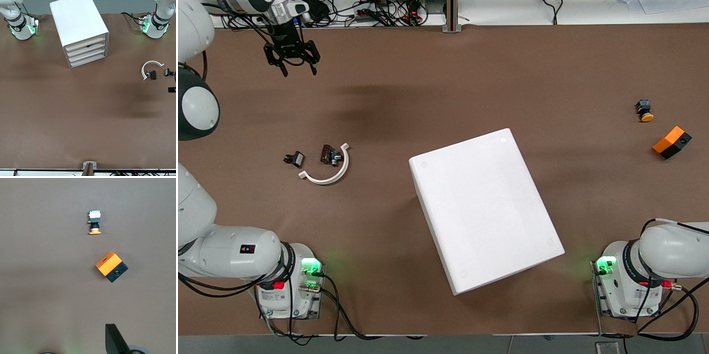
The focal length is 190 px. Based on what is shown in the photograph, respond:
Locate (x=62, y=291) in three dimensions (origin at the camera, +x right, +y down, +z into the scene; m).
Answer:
(-0.093, 0.091, 0.687)

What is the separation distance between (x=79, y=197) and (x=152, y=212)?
0.252 m

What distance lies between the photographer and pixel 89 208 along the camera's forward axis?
0.638m

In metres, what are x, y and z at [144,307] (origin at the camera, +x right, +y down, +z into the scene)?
(0.202, 0.153, 0.733)

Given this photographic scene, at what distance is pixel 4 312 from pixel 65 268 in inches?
11.25

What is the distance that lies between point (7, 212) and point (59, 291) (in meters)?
0.334

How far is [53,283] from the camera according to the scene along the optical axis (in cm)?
67.8

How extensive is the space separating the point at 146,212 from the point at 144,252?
0.135 metres

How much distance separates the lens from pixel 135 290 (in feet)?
2.345

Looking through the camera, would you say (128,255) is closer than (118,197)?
No

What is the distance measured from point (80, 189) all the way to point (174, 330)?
2.032ft

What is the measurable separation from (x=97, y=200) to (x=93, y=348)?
0.549 metres

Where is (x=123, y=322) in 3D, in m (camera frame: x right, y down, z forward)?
(0.131, 0.210, 0.737)

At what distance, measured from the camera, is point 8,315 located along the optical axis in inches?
26.94

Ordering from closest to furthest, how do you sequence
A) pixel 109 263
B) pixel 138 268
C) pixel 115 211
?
1. pixel 109 263
2. pixel 115 211
3. pixel 138 268

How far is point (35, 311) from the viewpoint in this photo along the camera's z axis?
0.692m

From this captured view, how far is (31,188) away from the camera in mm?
604

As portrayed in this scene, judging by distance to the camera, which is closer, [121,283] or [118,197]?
[118,197]

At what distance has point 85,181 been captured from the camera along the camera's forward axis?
0.619 m

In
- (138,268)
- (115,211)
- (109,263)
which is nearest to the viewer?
(109,263)

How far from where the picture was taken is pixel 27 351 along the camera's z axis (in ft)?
2.367

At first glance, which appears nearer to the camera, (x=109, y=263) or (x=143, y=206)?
(x=109, y=263)

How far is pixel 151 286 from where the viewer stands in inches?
28.26
